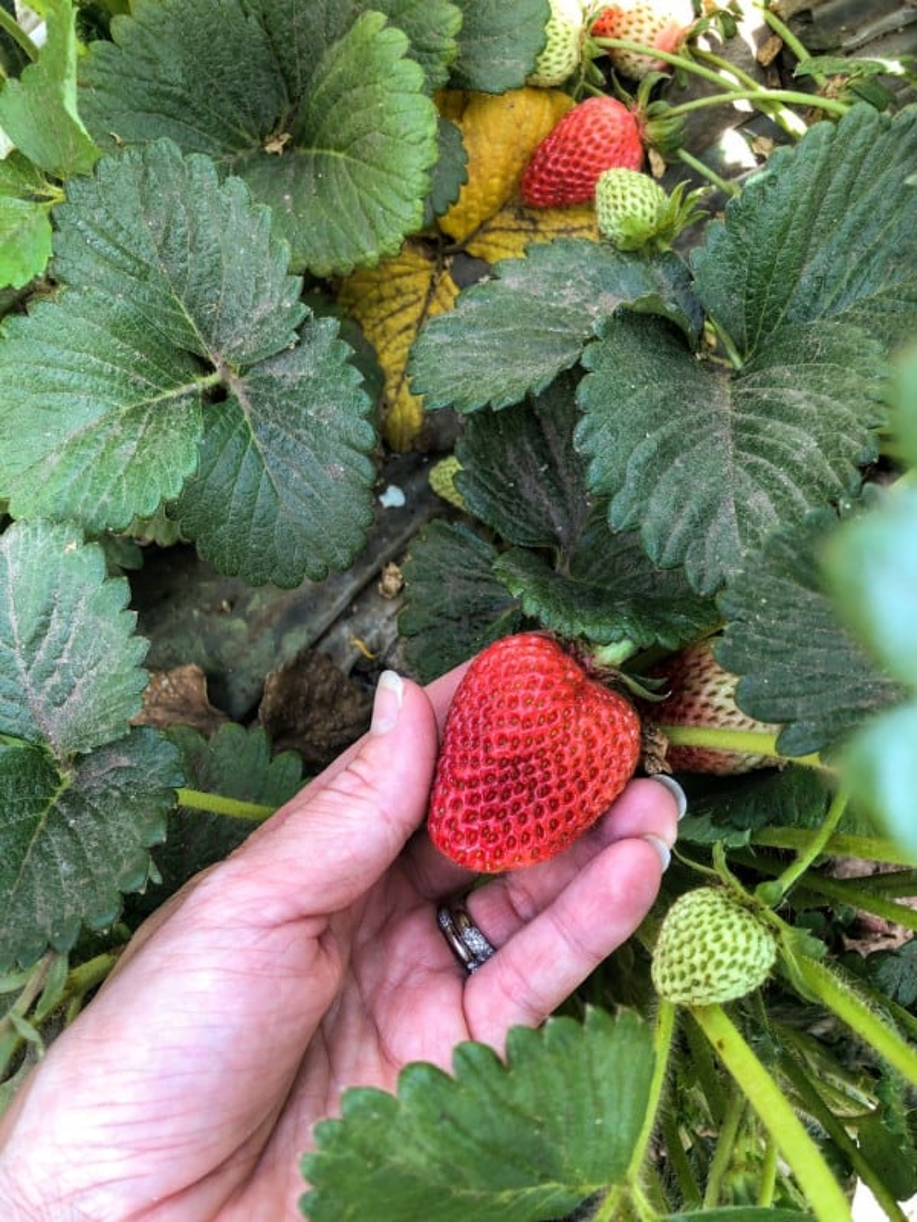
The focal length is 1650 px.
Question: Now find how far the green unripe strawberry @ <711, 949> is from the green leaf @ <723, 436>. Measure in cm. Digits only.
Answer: 12.4

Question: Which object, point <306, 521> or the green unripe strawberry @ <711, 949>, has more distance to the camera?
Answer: point <306, 521>

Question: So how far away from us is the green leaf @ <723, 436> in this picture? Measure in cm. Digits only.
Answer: 40.2

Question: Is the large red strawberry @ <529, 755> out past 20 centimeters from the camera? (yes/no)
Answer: yes

